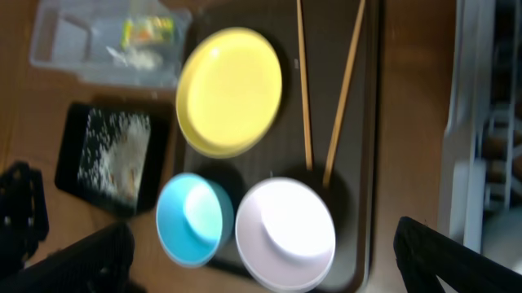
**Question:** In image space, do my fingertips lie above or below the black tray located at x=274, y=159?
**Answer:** The fingertips appear below the black tray located at x=274, y=159 in the photo.

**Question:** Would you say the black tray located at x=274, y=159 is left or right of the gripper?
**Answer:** Right!

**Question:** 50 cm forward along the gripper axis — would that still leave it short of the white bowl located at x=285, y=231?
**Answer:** no

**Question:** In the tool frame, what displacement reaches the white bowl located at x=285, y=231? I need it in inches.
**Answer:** Shift 1.3 in to the right, 6.5 in down and 7.3 in forward.

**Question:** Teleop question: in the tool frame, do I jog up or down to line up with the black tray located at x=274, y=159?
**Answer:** It's down in the gripper's frame.

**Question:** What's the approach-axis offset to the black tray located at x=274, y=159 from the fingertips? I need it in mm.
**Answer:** I'd say 244 mm.

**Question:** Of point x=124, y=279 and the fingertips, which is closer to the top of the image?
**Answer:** The fingertips are nearer the top of the image than point x=124, y=279.

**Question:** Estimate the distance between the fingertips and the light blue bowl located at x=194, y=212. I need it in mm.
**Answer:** Something like 328 mm.

